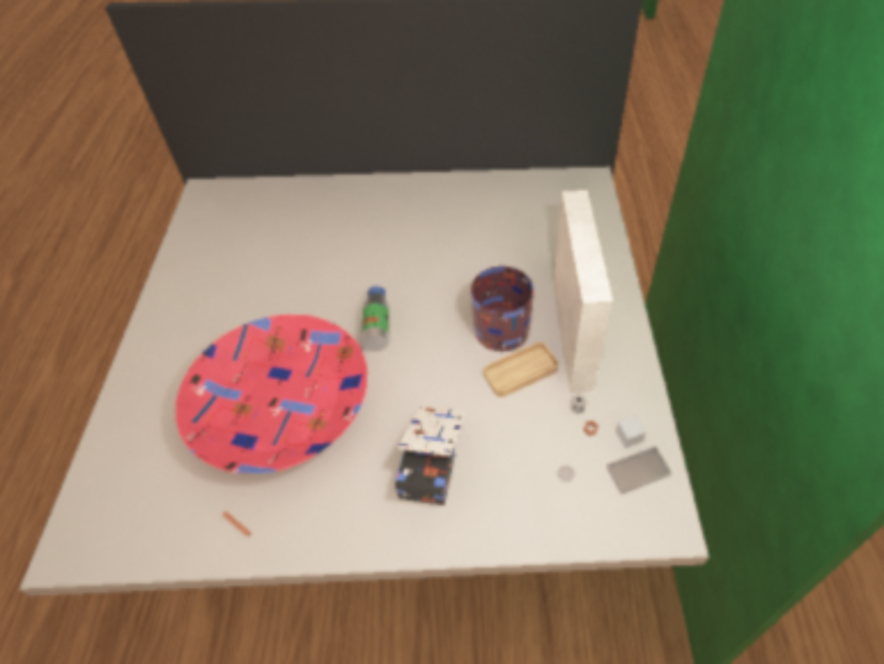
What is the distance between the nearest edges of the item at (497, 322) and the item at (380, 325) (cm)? 13.5
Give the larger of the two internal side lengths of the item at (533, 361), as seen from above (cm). 10.5
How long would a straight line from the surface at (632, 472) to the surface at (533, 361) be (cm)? 22.7
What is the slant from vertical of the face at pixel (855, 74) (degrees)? 0
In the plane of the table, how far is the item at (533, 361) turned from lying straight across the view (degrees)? 26
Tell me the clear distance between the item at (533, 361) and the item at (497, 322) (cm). 1.3
